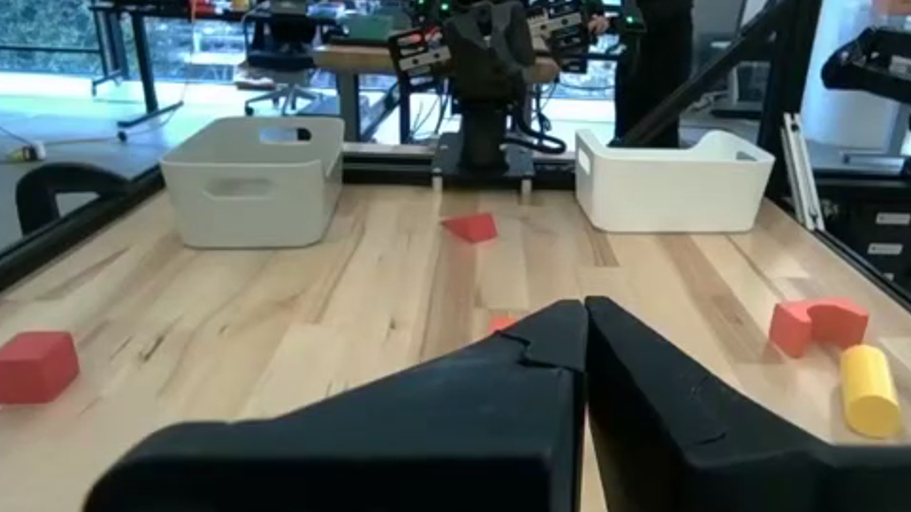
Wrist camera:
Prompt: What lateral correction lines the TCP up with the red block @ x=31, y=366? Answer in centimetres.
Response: It's 29.3 cm left.

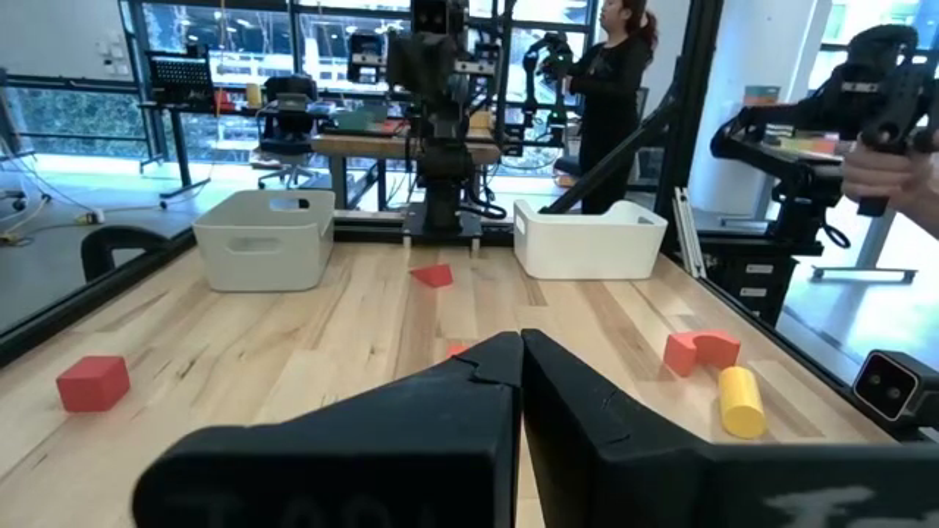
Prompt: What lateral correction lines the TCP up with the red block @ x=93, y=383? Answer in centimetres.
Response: It's 29.3 cm left.

